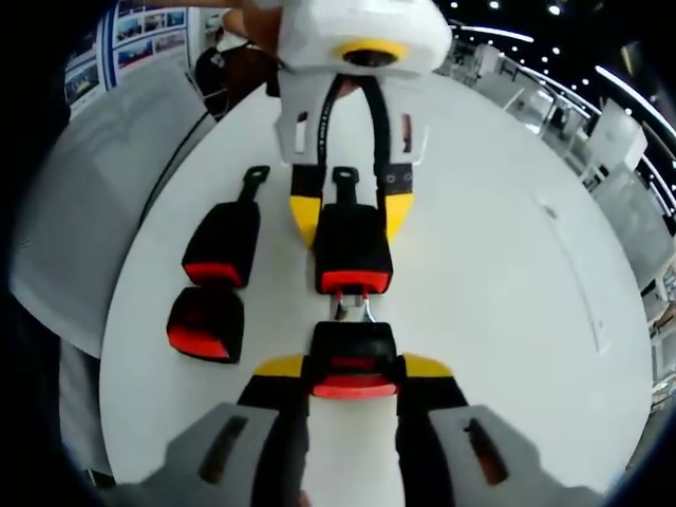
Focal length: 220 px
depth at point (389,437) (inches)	4.2
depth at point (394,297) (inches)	6.5
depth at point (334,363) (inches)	4.2
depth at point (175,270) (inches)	6.2
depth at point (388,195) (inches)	5.8
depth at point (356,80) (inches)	4.5
